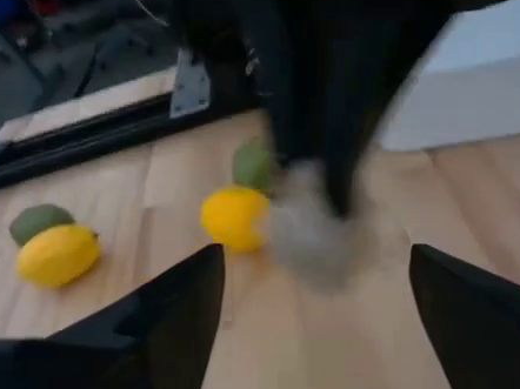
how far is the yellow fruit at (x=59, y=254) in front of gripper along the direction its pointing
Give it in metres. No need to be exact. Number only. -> 0.18
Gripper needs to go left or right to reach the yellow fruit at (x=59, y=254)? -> left
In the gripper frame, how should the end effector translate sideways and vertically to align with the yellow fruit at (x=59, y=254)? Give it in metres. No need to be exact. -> left by 0.20; down by 0.10
